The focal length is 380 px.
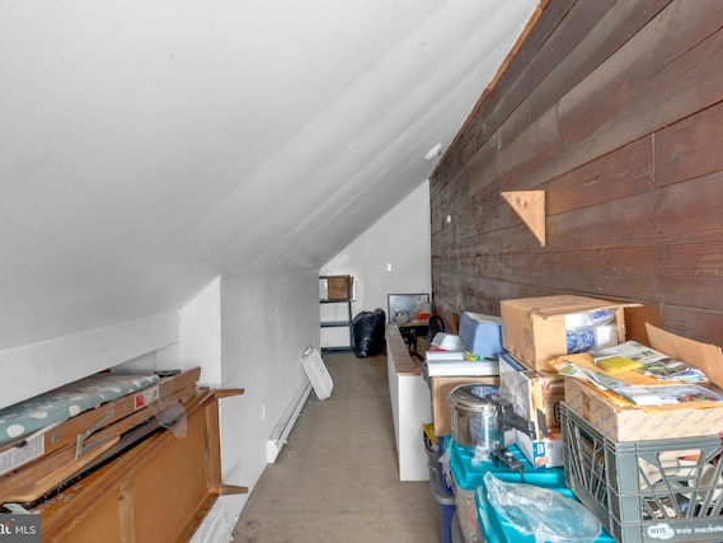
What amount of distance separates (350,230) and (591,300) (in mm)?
3202

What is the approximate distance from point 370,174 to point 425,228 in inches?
132

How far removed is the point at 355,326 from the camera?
5.38m

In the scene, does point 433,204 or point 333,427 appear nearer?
point 333,427

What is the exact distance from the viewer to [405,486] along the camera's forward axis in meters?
2.30

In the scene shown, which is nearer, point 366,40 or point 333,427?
point 366,40

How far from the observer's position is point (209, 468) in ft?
5.64

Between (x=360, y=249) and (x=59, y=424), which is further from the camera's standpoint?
(x=360, y=249)

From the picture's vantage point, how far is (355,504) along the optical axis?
84.7 inches

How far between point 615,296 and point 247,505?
2173 millimetres

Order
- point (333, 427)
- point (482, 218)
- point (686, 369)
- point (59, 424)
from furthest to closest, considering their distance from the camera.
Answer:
point (333, 427), point (482, 218), point (59, 424), point (686, 369)

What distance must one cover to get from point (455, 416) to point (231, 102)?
1093 mm

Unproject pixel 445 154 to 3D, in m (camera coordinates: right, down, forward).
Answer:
(0.79, -1.10, 3.54)

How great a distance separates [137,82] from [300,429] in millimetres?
3057

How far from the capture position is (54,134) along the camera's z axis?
1.66 ft

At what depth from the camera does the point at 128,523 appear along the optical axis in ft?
3.71

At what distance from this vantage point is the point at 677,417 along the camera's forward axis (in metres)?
0.65

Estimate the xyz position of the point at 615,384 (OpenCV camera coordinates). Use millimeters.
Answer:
(495, 220, 737)

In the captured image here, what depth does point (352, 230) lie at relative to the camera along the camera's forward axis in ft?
14.3

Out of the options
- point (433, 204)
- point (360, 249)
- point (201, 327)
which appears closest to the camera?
point (201, 327)

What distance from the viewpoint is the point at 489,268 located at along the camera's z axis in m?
2.25

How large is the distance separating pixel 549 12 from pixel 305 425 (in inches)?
124

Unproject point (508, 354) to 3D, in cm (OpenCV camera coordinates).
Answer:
(49, 28, 126)
